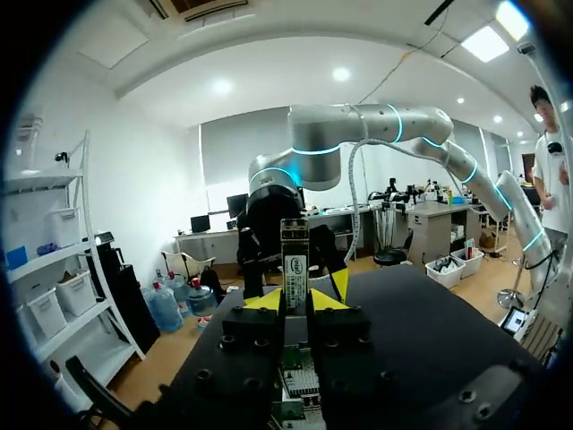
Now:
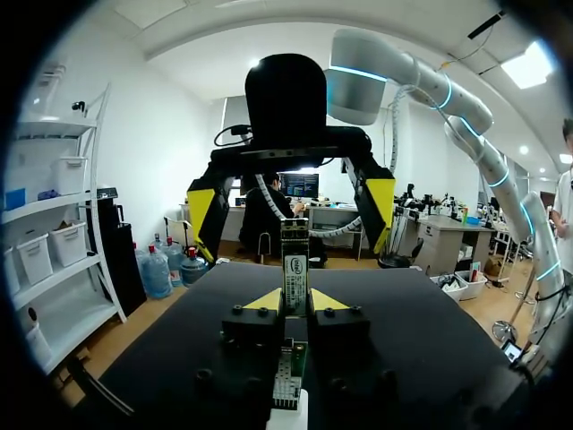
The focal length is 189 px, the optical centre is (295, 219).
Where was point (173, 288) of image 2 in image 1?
[183, 320]
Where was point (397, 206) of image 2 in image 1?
[382, 201]
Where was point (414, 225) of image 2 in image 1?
[402, 217]
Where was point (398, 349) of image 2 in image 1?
[397, 335]
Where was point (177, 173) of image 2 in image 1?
[167, 209]
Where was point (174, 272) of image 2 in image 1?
[181, 304]
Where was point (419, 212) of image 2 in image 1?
[405, 204]
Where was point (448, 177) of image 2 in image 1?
[427, 163]
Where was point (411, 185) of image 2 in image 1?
[393, 179]
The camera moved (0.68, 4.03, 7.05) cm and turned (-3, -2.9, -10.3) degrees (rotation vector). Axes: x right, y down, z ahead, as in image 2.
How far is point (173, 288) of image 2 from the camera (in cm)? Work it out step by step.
Match in image 1: (183, 320)
Lens distortion: too large to triangulate
Estimated depth ≈ 146.1 cm
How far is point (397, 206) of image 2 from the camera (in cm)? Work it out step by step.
Match in image 1: (382, 201)
Lens distortion: too large to triangulate
Estimated depth ≈ 219.1 cm
